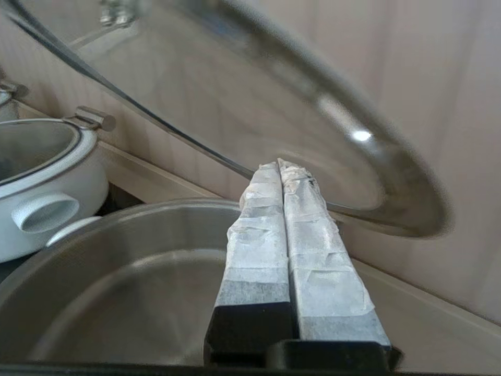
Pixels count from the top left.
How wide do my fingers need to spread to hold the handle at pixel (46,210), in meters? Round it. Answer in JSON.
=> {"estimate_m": 0.05}
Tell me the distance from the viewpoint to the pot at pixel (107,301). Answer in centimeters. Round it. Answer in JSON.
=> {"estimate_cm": 36}
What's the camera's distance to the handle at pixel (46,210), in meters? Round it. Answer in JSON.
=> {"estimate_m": 0.46}
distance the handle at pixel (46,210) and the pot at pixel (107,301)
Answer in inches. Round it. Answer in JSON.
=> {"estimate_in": 7}
